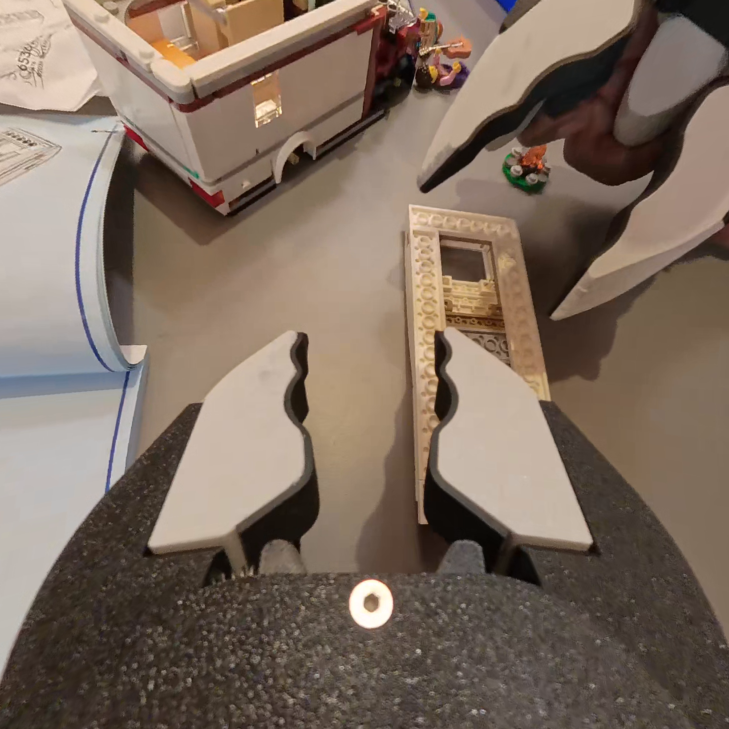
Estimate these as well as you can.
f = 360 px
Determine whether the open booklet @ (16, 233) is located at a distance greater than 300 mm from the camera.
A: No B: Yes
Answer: A
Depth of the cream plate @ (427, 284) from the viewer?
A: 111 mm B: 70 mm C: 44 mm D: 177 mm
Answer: D
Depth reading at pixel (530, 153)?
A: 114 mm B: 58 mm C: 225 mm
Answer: C
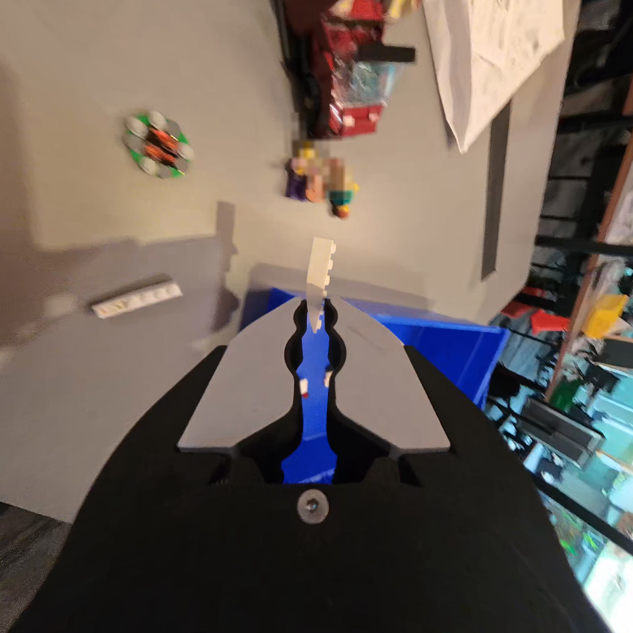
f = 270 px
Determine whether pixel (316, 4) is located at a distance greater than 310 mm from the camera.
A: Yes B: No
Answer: B
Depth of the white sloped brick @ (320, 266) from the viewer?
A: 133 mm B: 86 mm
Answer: A
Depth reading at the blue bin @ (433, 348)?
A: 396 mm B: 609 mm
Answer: A
